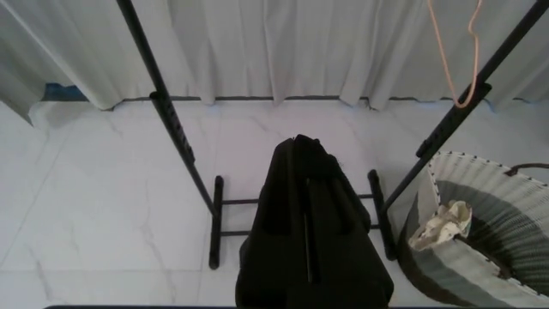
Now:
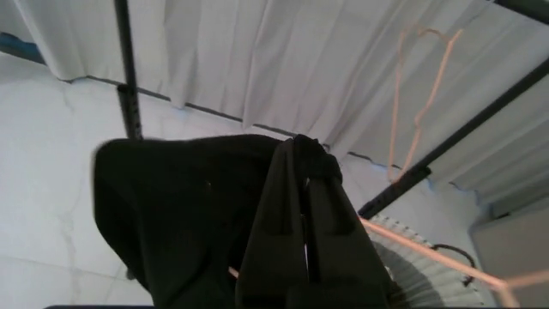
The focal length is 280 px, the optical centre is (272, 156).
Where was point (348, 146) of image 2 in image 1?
[387, 92]
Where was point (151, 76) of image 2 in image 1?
[177, 81]
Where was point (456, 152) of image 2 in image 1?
[516, 61]
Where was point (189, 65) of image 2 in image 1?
[207, 59]
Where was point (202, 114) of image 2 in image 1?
[234, 103]
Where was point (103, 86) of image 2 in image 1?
[139, 104]
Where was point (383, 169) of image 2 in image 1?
[432, 105]
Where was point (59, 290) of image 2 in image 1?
[159, 289]
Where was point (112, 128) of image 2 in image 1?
[159, 138]
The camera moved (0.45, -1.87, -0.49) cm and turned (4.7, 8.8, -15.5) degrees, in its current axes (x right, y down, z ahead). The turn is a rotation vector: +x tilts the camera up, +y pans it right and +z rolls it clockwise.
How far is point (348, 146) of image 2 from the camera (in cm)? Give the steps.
Match in image 1: (387, 92)
Lens distortion: small
With the camera's turn undone = (387, 92) rotated by (-4.7, -8.8, 15.5) degrees = (348, 143)
Shift in y = 143 - 146 = -3 px, too small to triangulate
Depth by eye: about 150.8 cm
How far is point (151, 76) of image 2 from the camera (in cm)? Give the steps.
Match in image 1: (177, 81)
Lens distortion: small
With the camera's turn undone = (177, 81) rotated by (-4.7, -8.8, 15.5) degrees = (151, 72)
Shift in y = 72 - 76 = -4 px, too small to triangulate
Depth by eye: about 144.8 cm
